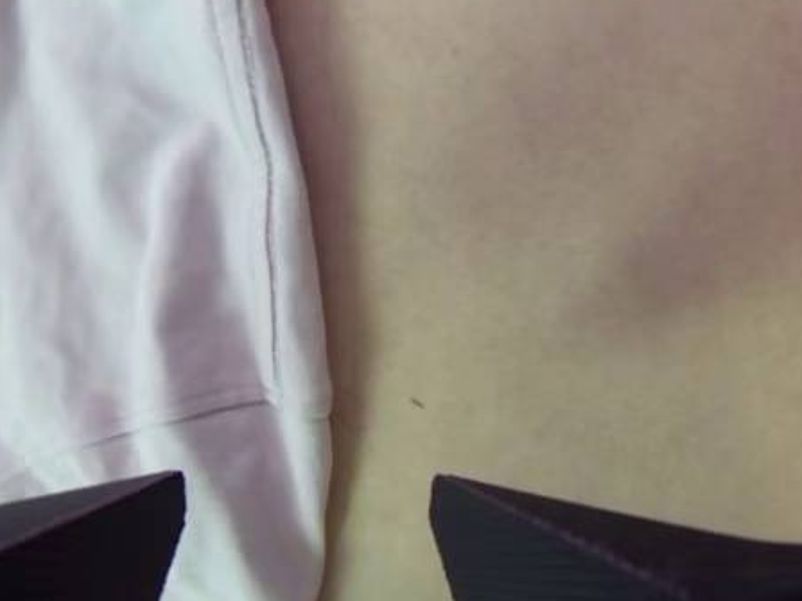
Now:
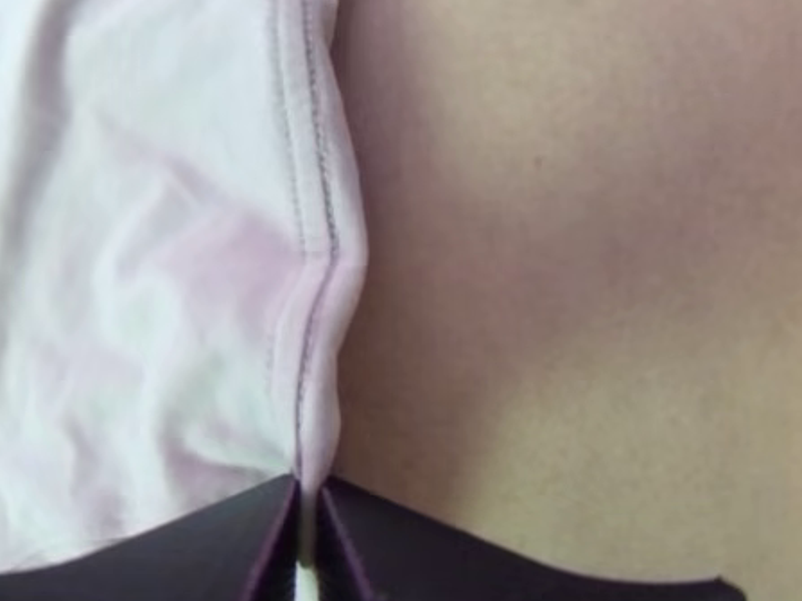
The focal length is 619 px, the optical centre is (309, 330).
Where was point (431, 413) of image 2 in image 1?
[371, 288]
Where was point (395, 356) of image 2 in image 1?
[334, 237]
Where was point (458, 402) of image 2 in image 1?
[395, 276]
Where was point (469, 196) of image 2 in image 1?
[392, 87]
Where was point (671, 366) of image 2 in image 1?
[596, 234]
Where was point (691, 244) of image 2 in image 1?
[607, 120]
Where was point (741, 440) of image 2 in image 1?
[673, 304]
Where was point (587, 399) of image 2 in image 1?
[517, 267]
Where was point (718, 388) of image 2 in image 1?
[644, 254]
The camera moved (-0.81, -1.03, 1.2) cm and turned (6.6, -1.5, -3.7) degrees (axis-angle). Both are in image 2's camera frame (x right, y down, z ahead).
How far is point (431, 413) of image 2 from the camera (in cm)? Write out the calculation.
Same point in image 1: (371, 288)
Lens distortion: small
Without the rotation = (371, 288) rotated by (-6.6, 1.5, 3.7) degrees = (388, 364)
Parallax in y = 364 - 413 = -49 px
Pixels from centre = 364 - 330 = 34 px
Depth = (focal length * move down - pixels from centre * move ahead) / parallax = (619 * (-1.03) - 34 * 1.2) / (-49) = (-637.57 - 40.8) / (-49) = -678.37 / (-49) = 13.8 cm
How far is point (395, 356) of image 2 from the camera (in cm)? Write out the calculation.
Same point in image 1: (334, 237)
Lens distortion: small
Without the rotation = (334, 237) rotated by (-6.6, 1.5, 3.7) degrees = (354, 311)
Parallax in y = 311 - 356 = -45 px
Pixels from centre = 311 - 330 = -19 px
Depth = (focal length * move down - pixels from centre * move ahead) / parallax = (619 * (-1.03) - (-19) * 1.2) / (-45) = (-637.57 - (-22.8)) / (-45) = -614.77 / (-45) = 13.7 cm
